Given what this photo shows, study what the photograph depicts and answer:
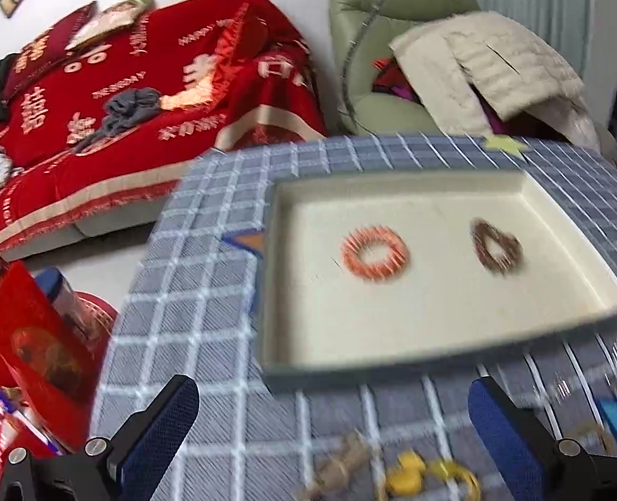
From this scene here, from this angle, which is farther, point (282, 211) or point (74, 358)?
point (74, 358)

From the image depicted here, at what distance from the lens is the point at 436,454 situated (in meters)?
0.143

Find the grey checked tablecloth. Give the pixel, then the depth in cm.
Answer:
(202,293), 25.8 cm

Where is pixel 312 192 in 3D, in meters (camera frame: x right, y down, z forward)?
(0.004, -0.060, 0.329)

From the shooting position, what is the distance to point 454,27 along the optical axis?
670mm

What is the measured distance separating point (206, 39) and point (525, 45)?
4.224 feet

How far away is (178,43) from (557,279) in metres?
1.648

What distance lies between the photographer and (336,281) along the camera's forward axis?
0.249m

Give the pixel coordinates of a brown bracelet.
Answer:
(496, 247)

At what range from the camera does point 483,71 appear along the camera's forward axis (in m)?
0.587

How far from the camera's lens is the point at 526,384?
0.536 feet

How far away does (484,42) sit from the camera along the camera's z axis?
589mm

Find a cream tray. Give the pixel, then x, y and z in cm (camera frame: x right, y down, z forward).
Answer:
(534, 193), at (25.3, -7.2, 30.0)

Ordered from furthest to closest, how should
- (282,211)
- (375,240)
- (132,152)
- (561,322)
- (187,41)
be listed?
(187,41), (132,152), (282,211), (375,240), (561,322)

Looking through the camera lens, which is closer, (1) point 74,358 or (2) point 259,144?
(1) point 74,358

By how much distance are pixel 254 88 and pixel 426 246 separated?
769mm

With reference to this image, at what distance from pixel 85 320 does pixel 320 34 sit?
5.205 ft

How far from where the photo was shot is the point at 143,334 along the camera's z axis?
23.1 centimetres

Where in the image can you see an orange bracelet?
[375, 254]

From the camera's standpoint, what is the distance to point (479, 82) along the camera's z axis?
598 mm

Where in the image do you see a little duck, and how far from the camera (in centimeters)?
(426, 496), 12.6 centimeters

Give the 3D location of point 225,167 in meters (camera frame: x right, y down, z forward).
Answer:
(-0.117, -0.119, 0.439)
